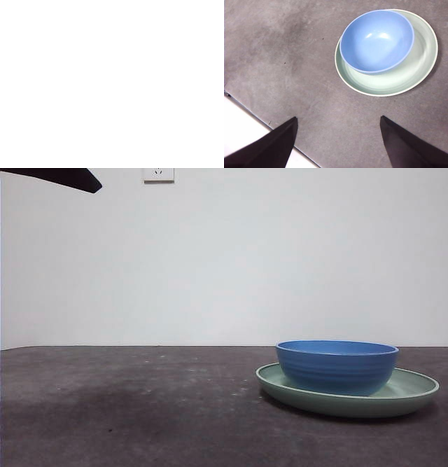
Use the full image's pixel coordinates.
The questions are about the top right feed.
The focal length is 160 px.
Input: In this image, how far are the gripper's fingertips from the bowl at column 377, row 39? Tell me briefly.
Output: The bowl at column 377, row 39 lies roughly 283mm from the fingertips.
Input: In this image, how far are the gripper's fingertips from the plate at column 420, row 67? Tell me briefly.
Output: The plate at column 420, row 67 lies roughly 242mm from the fingertips.
